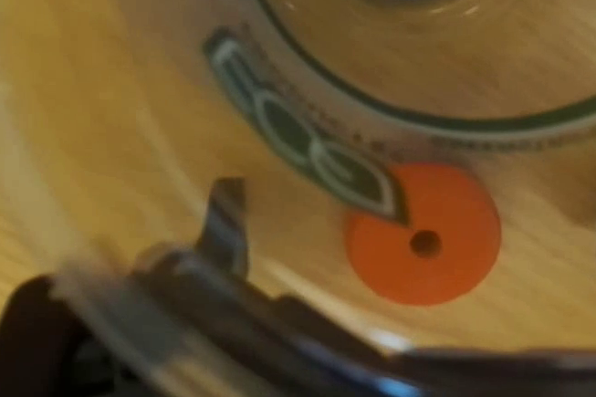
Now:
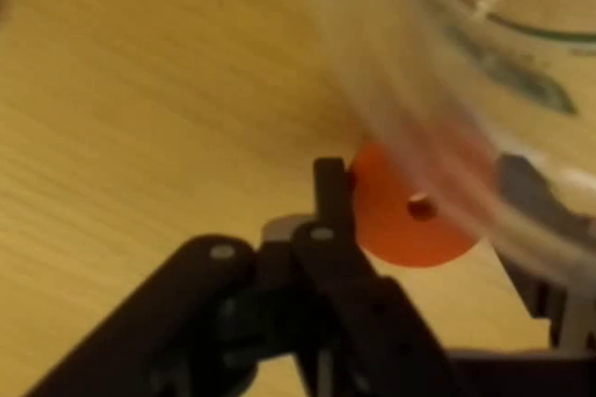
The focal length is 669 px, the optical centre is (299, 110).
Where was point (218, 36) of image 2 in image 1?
[91, 88]
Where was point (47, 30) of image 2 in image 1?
out of view
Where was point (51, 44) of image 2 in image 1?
out of view
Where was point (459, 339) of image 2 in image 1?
out of view
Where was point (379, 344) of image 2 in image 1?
on the gripper
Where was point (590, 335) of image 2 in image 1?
on the gripper
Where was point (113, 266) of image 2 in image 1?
out of view
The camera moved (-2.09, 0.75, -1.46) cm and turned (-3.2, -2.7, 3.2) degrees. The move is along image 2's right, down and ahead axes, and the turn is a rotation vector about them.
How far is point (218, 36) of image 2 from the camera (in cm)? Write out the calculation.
Same point in image 1: (91, 88)
Lens distortion: small
Without the rotation = (91, 88) rotated by (3.2, 2.7, -3.2) degrees = (123, 62)
Disparity in x = 123 - 218 = -95 px
Pixels from centre = 123 - 299 = -176 px
Depth = (focal length * move right - pixels from centre * move ahead) / disparity = (669 * (-2.09) - (-176) * (-1.46)) / (-95) = (-1398.21 - 256.96) / (-95) = -1655.17 / (-95) = 17.4 cm
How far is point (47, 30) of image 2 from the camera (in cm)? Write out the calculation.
Same point in image 1: out of view, so can't triangulate
Depth by eye ~ 17.3 cm
